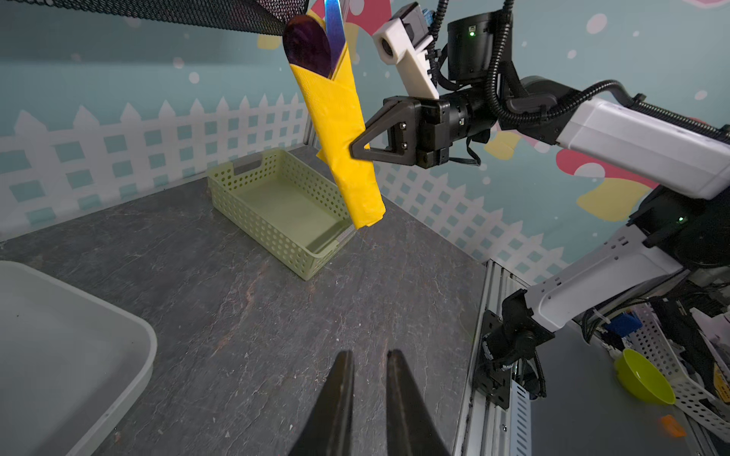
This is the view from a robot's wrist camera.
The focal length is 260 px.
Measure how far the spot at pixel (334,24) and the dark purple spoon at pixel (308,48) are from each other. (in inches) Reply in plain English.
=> Straight-line distance, the spot at pixel (334,24) to the dark purple spoon at pixel (308,48): 1.2 inches.
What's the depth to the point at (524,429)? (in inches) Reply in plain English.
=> Measured from the camera, the point at (524,429) is 17.8 inches away.
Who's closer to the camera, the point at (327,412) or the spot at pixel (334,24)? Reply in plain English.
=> In the depth comparison of the point at (327,412) and the spot at pixel (334,24), the closer one is the point at (327,412).
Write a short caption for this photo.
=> A robot arm holds a yellow napkin wrapped around cutlery above a dark grey table.
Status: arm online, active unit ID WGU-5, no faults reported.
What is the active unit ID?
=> WGU-5
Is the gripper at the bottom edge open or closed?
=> It is open, with a gap between its two dark fingers.
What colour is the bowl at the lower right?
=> The bowl is bright yellow-green.
